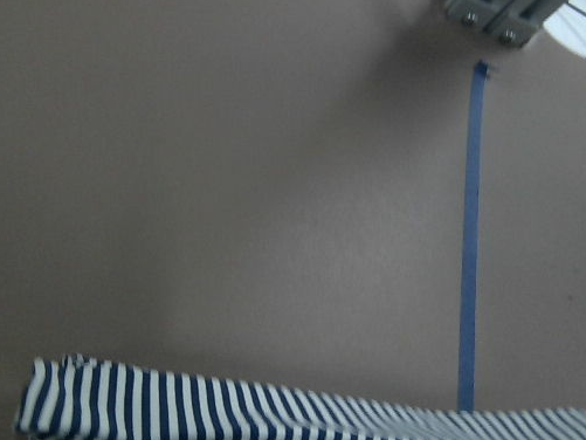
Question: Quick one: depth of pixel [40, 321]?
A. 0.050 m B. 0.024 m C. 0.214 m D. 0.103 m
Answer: C.

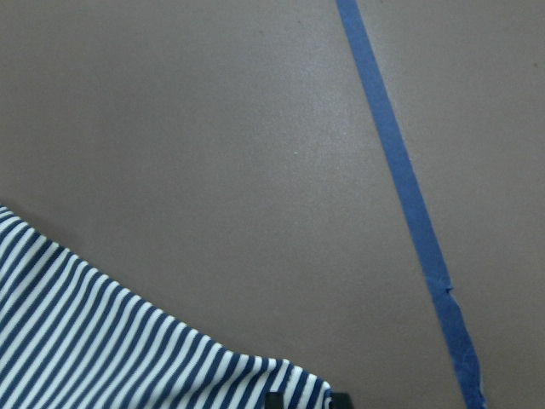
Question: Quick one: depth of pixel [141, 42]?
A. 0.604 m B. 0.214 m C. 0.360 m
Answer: B.

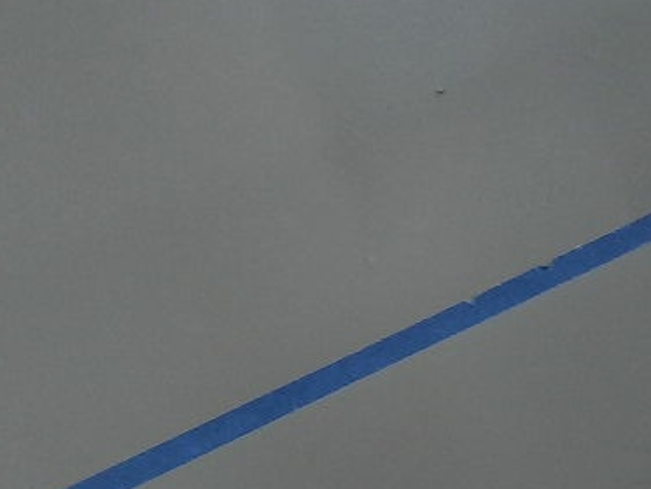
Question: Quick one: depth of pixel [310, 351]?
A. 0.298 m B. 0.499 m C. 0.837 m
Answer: A.

